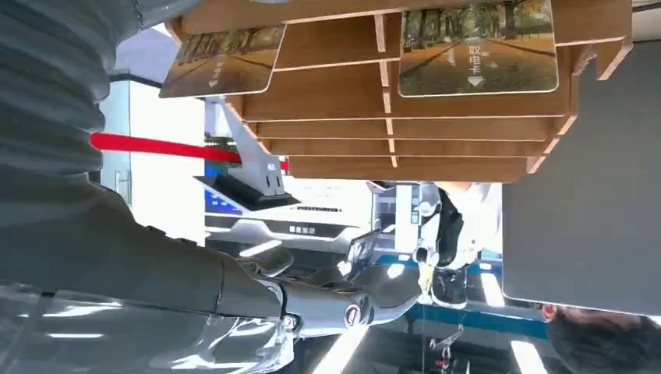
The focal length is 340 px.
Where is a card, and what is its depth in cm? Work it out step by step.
Pixel: (478, 48)
Edges: (402, 52), (554, 45)
Size in the image = √((554 - 402)² + (52 - 45)²) = 152 px
True size ≈ 5.4 cm
Depth = focal length · true size / size in the image = 340 · 5.4 / 152 = 12.1 cm
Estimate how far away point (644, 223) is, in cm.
28.1
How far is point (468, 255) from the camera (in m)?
2.055
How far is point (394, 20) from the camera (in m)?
0.161
